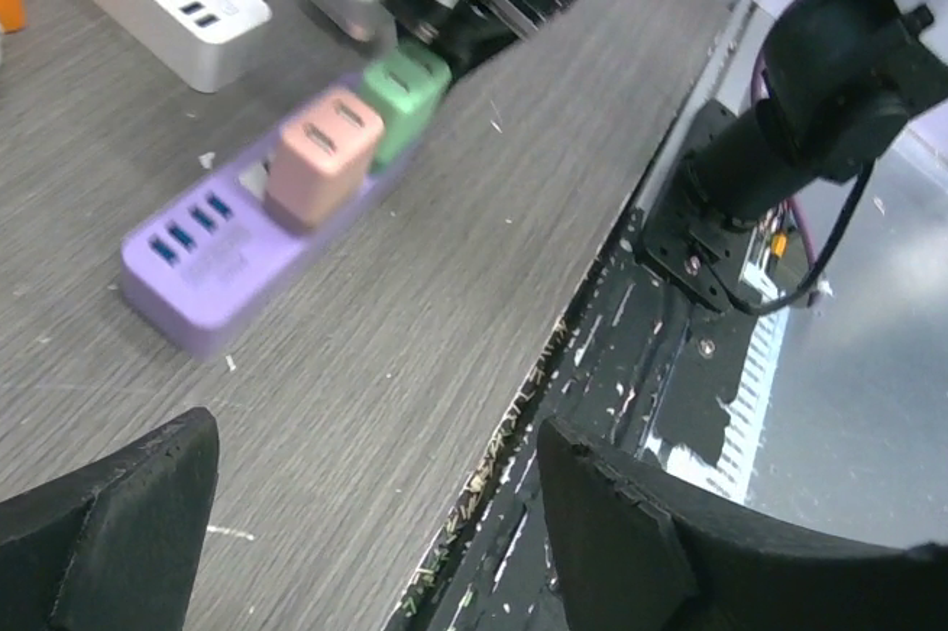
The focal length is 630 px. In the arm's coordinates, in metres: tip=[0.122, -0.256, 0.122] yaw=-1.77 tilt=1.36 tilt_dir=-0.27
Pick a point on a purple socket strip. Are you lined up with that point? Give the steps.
Purple socket strip: pixel (213, 256)
Going straight down, the gripper lands at: (279, 521)
Error right in the image: about -0.041 m
Error up in the image: about 0.092 m
Image right, in the arm's axes = (cos(yaw), sin(yaw)) = (cos(-1.77), sin(-1.77)) = (-0.198, -0.980)
Image up, in the arm's axes = (-sin(yaw), cos(yaw)) = (0.980, -0.198)
Move = error right * image right + error up * image up = -0.041 * (-0.198, -0.980) + 0.092 * (0.980, -0.198) = (0.098, 0.022) m
Goal = tip + move = (0.122, -0.256) + (0.098, 0.022) = (0.220, -0.234) m
Length of the move = sqrt(0.098^2 + 0.022^2) = 0.100 m
Lined up (within 0.02 m)? 0.100 >= 0.02, so no
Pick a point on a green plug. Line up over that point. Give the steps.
Green plug: pixel (405, 78)
Going straight down, the gripper lands at: (279, 521)
Error right in the image: about 0.022 m
Error up in the image: about 0.166 m
Image right, in the arm's axes = (cos(yaw), sin(yaw)) = (cos(-1.77), sin(-1.77)) = (-0.198, -0.980)
Image up, in the arm's axes = (-sin(yaw), cos(yaw)) = (0.980, -0.198)
Move = error right * image right + error up * image up = 0.022 * (-0.198, -0.980) + 0.166 * (0.980, -0.198) = (0.158, -0.054) m
Goal = tip + move = (0.122, -0.256) + (0.158, -0.054) = (0.280, -0.310) m
Length of the move = sqrt(0.158^2 + (-0.054)^2) = 0.167 m
Already lined up (within 0.02 m)? 0.167 >= 0.02, so no
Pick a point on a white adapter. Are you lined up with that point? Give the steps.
White adapter: pixel (200, 35)
Going straight down, the gripper lands at: (279, 521)
Error right in the image: about -0.063 m
Error up in the image: about 0.210 m
Image right, in the arm's axes = (cos(yaw), sin(yaw)) = (cos(-1.77), sin(-1.77)) = (-0.198, -0.980)
Image up, in the arm's axes = (-sin(yaw), cos(yaw)) = (0.980, -0.198)
Move = error right * image right + error up * image up = -0.063 * (-0.198, -0.980) + 0.210 * (0.980, -0.198) = (0.218, 0.020) m
Goal = tip + move = (0.122, -0.256) + (0.218, 0.020) = (0.340, -0.236) m
Length of the move = sqrt(0.218^2 + 0.020^2) = 0.219 m
Lined up (within 0.02 m)? 0.219 >= 0.02, so no
